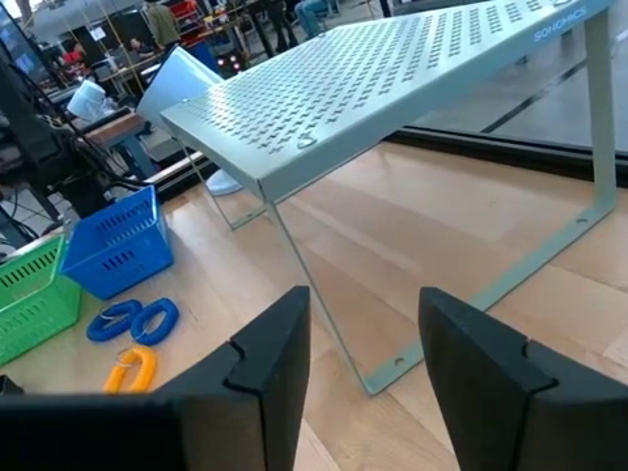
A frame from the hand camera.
For the TCP to aim directly at the green basket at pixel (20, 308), the required in-plane correction is 31.9 cm left and 16.1 cm down.
Looking down the gripper's axis, the fingertips are behind the green basket by 26.8 cm.
